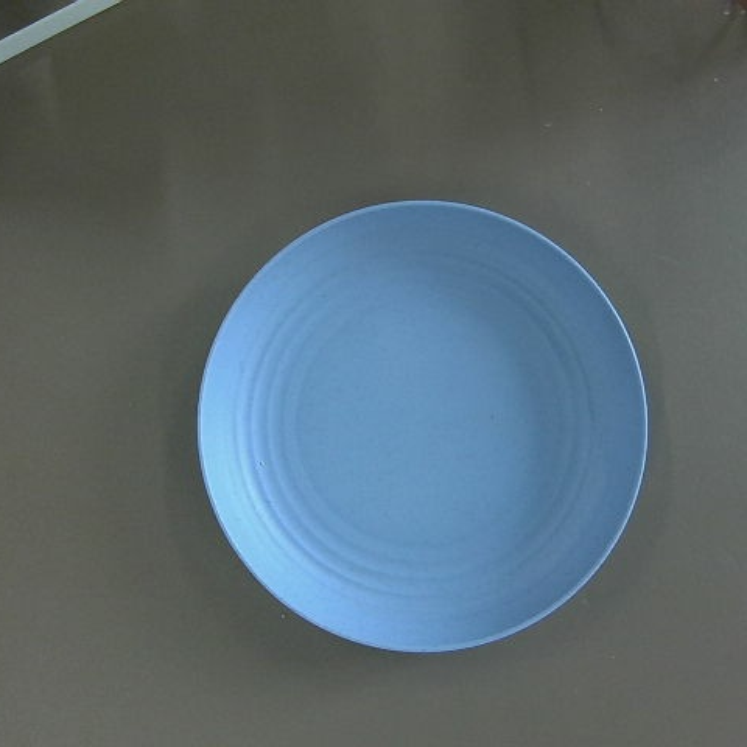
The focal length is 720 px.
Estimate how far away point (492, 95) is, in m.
0.405
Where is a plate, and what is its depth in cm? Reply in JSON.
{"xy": [425, 424], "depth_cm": 38.7}
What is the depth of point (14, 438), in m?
0.382
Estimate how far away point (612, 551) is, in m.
0.385
